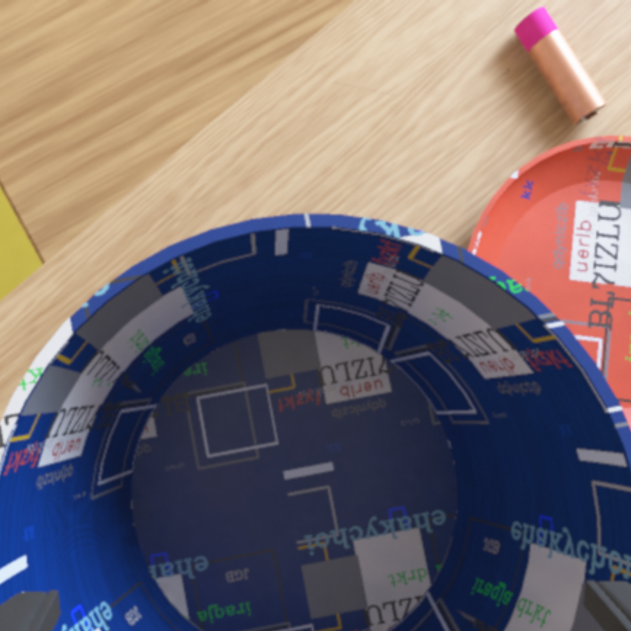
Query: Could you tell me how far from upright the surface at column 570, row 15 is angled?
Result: about 90 degrees
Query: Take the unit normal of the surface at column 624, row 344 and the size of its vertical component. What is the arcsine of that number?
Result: about 90 degrees
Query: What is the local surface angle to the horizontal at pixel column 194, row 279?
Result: about 82 degrees
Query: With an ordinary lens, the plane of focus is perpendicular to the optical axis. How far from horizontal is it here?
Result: about 9 degrees
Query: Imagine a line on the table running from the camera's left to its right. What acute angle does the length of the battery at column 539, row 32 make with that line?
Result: about 59 degrees
